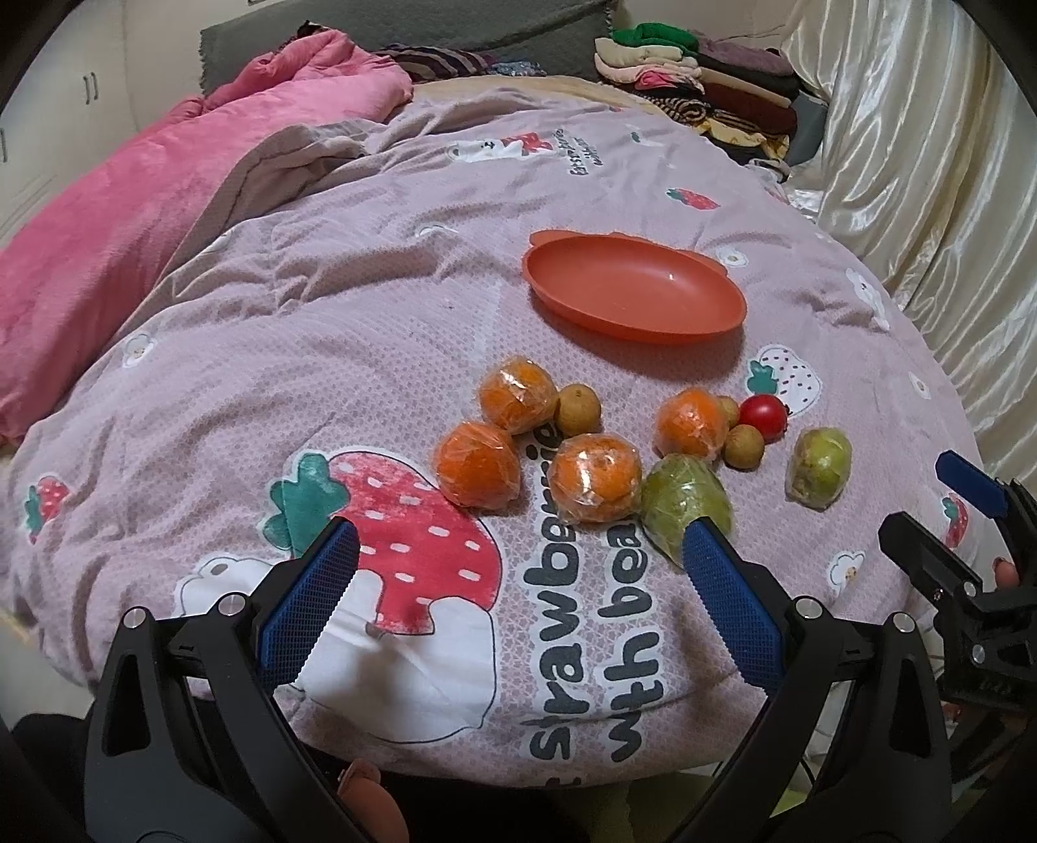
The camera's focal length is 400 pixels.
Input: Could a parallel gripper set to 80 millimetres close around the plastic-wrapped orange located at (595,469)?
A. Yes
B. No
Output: A. Yes
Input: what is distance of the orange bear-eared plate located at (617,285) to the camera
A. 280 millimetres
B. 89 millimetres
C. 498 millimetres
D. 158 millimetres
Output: A. 280 millimetres
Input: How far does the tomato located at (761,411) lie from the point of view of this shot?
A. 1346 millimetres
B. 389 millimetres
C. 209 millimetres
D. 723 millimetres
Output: C. 209 millimetres
